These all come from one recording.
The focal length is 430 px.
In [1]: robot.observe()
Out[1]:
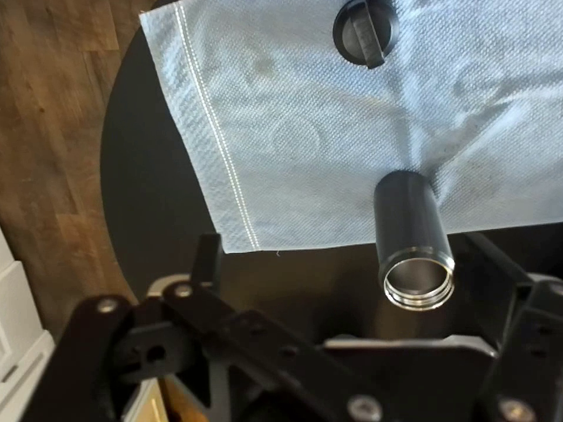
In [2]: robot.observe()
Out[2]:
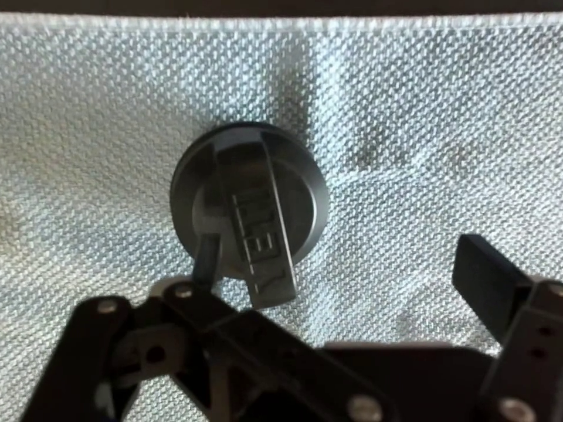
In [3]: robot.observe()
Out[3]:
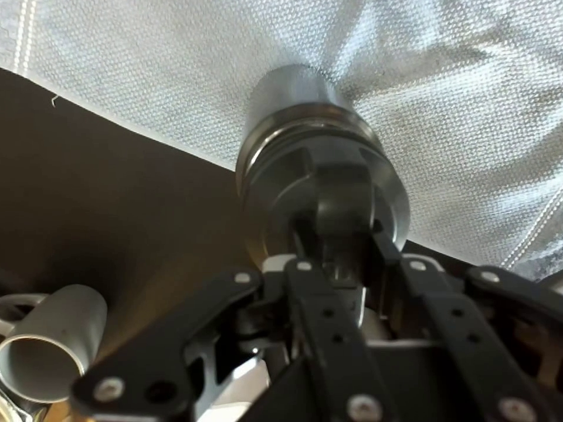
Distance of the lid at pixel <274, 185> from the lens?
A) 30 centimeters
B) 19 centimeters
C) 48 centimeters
B)
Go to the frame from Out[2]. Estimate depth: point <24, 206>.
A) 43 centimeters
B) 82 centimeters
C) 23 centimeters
C)
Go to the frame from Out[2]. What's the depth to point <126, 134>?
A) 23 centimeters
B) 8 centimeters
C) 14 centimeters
A)
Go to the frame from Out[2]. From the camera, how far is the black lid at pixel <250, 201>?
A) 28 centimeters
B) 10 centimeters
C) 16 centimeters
C)
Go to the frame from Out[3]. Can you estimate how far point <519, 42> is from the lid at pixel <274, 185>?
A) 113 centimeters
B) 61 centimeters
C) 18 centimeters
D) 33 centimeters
D)
